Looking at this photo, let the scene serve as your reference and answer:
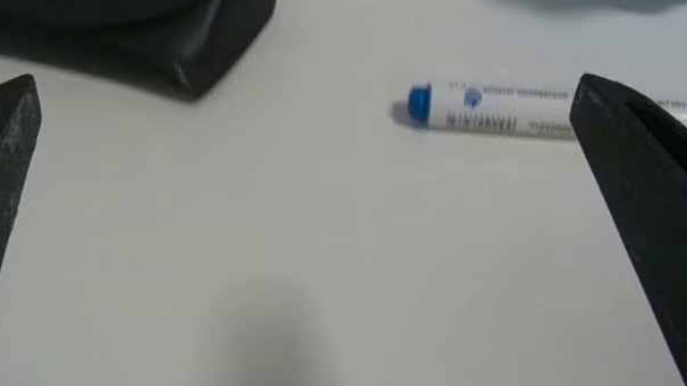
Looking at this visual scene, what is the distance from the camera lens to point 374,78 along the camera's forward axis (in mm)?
308

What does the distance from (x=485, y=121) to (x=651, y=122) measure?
0.172 meters

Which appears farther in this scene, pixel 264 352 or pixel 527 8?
pixel 527 8

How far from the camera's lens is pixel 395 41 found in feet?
1.057

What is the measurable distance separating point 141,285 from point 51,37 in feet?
0.396

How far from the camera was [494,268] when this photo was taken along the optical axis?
0.253 metres

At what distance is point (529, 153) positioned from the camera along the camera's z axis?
0.282 meters

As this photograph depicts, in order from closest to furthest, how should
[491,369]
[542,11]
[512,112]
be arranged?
[491,369] → [512,112] → [542,11]

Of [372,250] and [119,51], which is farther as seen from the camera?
[119,51]

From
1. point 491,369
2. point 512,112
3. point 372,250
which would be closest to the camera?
point 491,369

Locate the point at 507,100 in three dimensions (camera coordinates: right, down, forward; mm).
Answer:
(59, -35, 277)

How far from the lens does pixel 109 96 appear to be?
0.976ft

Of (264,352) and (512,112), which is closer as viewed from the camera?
(264,352)

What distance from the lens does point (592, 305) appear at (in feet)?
0.806

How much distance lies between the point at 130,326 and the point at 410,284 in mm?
92

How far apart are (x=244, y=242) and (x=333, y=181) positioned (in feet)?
0.136

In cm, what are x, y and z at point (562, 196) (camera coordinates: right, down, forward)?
(7.5, 0.0, 27.1)

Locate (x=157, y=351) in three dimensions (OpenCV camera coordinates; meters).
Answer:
(-0.059, 0.050, 0.232)

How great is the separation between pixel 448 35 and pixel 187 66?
11.6cm

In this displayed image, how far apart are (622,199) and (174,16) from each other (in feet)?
0.711

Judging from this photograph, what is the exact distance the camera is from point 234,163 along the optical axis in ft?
0.913

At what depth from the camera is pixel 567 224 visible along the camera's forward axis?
264 mm

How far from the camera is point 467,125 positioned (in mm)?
283
